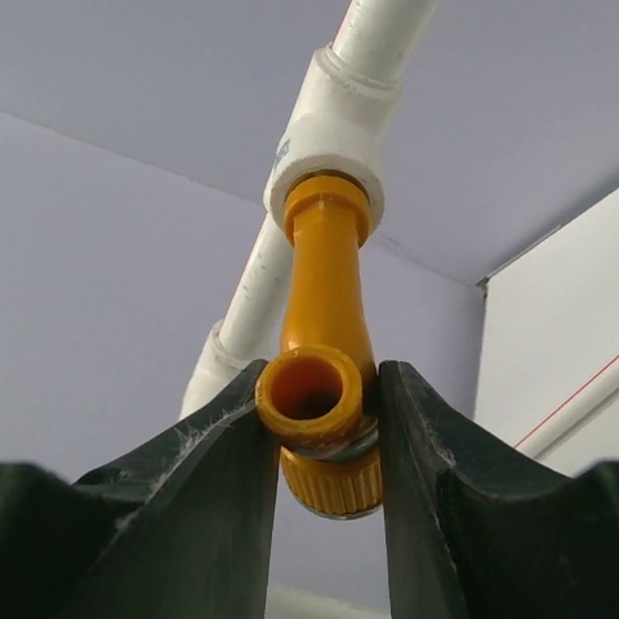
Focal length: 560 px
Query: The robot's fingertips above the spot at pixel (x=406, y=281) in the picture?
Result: no
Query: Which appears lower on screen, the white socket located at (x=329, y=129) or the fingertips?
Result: the fingertips
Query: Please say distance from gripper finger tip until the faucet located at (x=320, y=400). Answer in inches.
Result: 1.1 inches
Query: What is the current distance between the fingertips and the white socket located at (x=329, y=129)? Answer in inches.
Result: 3.0 inches
